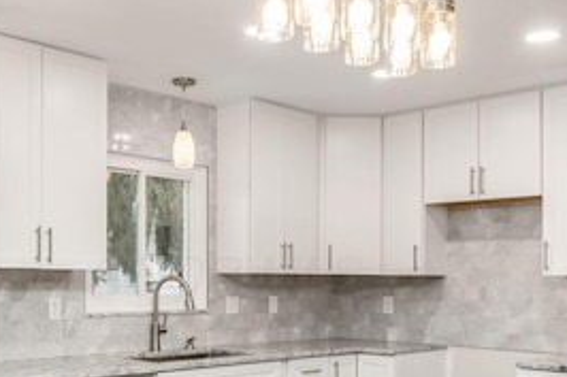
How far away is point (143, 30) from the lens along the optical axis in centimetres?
340

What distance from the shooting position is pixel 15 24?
3301mm

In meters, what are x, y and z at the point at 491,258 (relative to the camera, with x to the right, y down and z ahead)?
(1.30, 0.46, 4.93)

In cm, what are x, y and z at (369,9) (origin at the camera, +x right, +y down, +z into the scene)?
(20, -41, 186)

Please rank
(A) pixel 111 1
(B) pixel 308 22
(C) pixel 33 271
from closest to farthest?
1. (B) pixel 308 22
2. (A) pixel 111 1
3. (C) pixel 33 271

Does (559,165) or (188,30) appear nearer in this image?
(188,30)

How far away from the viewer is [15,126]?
11.3 ft

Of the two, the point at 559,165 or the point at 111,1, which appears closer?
the point at 111,1

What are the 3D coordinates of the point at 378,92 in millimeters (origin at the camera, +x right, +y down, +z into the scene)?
(539, -541, 4574)

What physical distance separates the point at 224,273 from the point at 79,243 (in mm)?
1252

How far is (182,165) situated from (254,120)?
1.20 meters

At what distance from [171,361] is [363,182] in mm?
1867

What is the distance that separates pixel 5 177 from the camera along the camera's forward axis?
3.39 m

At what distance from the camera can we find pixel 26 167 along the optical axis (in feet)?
11.4

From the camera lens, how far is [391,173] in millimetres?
5090

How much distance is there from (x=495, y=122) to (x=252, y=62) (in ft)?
5.30

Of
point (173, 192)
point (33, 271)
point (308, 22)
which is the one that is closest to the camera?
point (308, 22)

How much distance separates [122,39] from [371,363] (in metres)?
2.41

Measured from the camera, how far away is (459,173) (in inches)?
188

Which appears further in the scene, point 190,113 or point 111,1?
point 190,113

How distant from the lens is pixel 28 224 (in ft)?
11.3

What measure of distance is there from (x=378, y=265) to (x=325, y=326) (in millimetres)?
722

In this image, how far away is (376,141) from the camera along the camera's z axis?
5.15m
